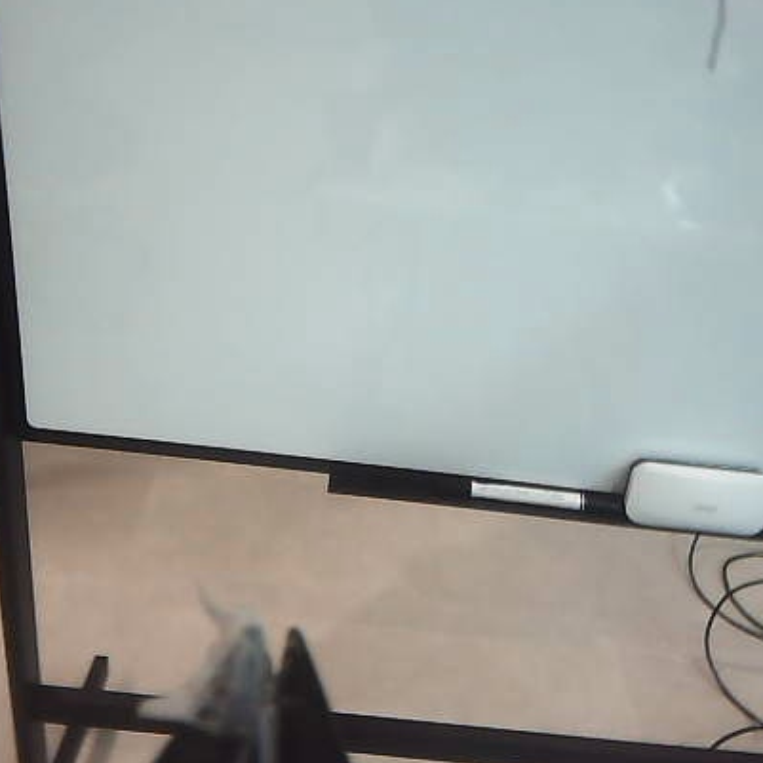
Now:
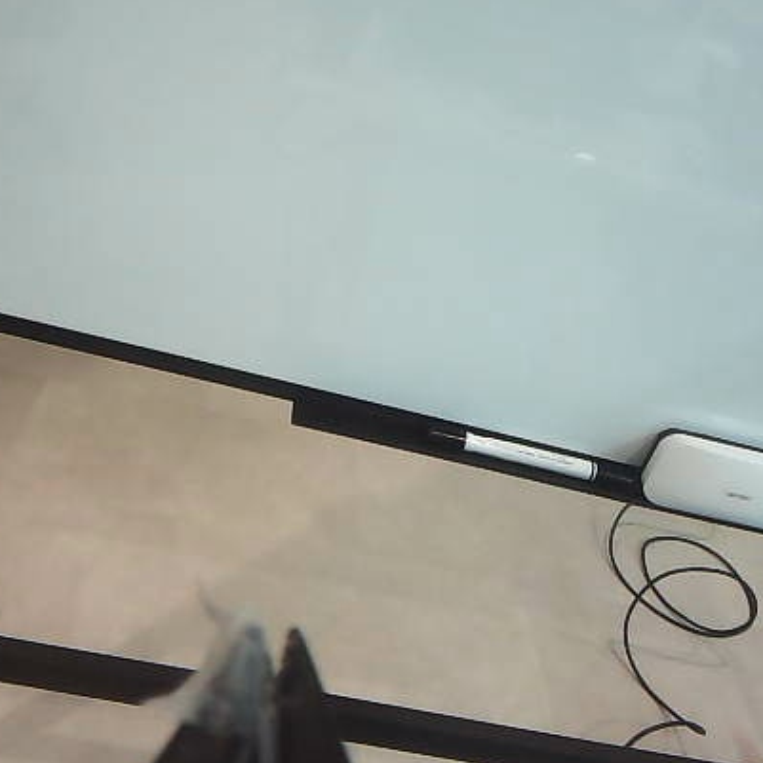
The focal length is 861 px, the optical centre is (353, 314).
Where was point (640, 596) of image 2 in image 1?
[720, 613]
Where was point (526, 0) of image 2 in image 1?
[445, 158]
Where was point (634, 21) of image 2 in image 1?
[529, 160]
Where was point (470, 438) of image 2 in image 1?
[475, 486]
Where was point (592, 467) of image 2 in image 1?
[581, 498]
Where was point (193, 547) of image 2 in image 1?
[295, 609]
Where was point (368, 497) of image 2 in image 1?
[451, 547]
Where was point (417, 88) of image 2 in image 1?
[379, 230]
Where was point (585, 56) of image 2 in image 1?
[498, 189]
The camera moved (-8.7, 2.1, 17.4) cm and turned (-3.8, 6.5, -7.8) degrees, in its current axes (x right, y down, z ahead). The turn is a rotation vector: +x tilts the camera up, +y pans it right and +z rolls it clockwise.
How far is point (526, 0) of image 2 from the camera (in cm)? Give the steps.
Same point in image 1: (445, 158)
Lens distortion: small
Corrected for the turn = (445, 158) rotated by (3.8, -6.5, 7.8) degrees = (372, 107)
Disparity in x = 372 - 526 = -154 px
Pixels from centre = 372 - 353 = 19 px
Depth = (focal length × move right - pixels from centre × move ahead) / disparity = (861 × (-8.7) - 19 × 17.4) / (-154) = (-7490.7 - 330.6) / (-154) = -7821.3 / (-154) = 50.8 cm
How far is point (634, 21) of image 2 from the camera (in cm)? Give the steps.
Same point in image 1: (529, 160)
Lens distortion: small
Corrected for the turn = (529, 160) rotated by (3.8, -6.5, 7.8) degrees = (454, 122)
Disparity in x = 454 - 634 = -180 px
Pixels from centre = 454 - 353 = 101 px
Depth = (focal length × move right - pixels from centre × move ahead) / disparity = (861 × (-8.7) - 101 × 17.4) / (-180) = (-7490.7 - 1757.4) / (-180) = -9248.1 / (-180) = 51.4 cm
